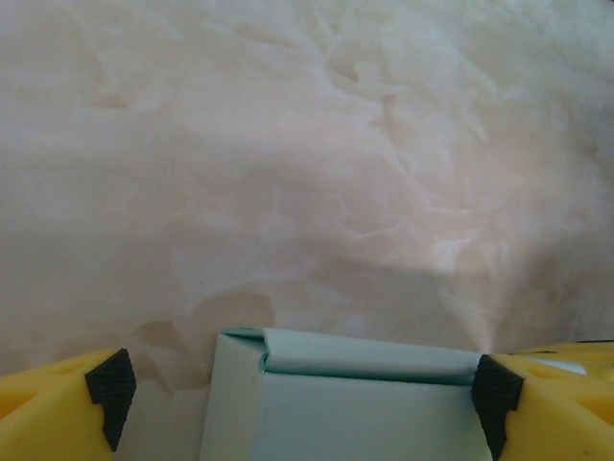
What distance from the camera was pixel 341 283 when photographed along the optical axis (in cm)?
13.1

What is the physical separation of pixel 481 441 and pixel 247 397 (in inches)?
2.50

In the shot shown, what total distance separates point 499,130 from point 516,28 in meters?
0.06

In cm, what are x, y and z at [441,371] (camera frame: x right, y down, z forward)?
(3.8, 3.7, 10.0)

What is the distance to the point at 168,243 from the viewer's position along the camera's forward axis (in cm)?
11.1

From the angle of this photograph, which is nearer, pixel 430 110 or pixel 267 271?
pixel 267 271

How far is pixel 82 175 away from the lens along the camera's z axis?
4.15 inches

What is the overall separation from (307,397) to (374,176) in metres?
0.09

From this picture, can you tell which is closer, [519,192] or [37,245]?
[37,245]

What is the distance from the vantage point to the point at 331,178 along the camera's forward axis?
137 mm

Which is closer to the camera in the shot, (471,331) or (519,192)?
(471,331)

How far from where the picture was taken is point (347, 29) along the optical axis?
0.496 ft

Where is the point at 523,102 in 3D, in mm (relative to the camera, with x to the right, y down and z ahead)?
(112, -66, 188)

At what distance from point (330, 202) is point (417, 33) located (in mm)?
93

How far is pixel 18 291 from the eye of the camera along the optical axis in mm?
95

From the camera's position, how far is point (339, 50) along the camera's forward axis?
5.81 inches

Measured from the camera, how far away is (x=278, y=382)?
0.261 feet

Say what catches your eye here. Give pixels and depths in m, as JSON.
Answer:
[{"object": "box", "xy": [345, 404], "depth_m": 0.083}]
